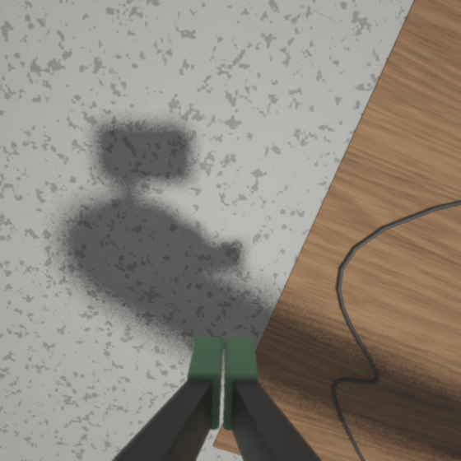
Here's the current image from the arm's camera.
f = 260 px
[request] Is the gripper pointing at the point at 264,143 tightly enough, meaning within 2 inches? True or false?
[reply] False.
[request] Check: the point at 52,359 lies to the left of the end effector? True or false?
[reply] True.
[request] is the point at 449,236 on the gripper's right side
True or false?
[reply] True.
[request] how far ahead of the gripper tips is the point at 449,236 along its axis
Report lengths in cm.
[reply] 10.5 centimetres.
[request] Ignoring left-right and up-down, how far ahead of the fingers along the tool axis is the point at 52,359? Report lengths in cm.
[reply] 10.7 centimetres.
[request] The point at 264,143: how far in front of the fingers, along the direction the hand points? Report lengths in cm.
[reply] 10.5 centimetres.
